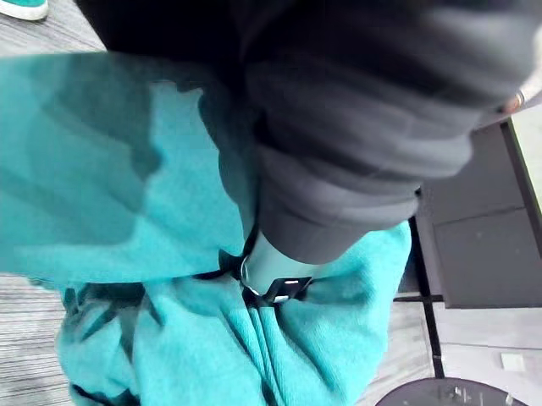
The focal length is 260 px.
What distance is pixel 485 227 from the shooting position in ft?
3.399

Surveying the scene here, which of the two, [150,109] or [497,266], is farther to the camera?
[497,266]

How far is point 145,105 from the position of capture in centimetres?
7.8

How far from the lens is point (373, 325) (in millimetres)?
94

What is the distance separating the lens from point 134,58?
3.02 inches

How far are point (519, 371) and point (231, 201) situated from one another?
1759 mm

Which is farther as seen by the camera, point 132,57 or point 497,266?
point 497,266

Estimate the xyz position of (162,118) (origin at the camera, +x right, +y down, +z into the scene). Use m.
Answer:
(-0.035, -0.028, 0.078)

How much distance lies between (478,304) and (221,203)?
4.174ft

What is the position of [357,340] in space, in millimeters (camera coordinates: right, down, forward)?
(29, 47, 94)

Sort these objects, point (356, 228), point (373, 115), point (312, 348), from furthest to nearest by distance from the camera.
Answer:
point (312, 348)
point (356, 228)
point (373, 115)

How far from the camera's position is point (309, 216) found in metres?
0.068

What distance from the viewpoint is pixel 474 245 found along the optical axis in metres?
1.049

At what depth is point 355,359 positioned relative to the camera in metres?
0.100

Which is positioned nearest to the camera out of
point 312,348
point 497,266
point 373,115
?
point 373,115

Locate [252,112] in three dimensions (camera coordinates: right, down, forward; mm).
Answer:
(-7, -27, 68)

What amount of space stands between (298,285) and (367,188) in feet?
0.157

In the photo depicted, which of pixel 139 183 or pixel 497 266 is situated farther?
pixel 497 266

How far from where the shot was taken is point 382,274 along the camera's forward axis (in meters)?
0.093

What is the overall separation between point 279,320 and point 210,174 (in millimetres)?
58

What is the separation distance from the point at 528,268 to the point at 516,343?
56.8 cm

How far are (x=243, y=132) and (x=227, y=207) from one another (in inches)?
0.96

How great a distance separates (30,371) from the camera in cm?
42.8
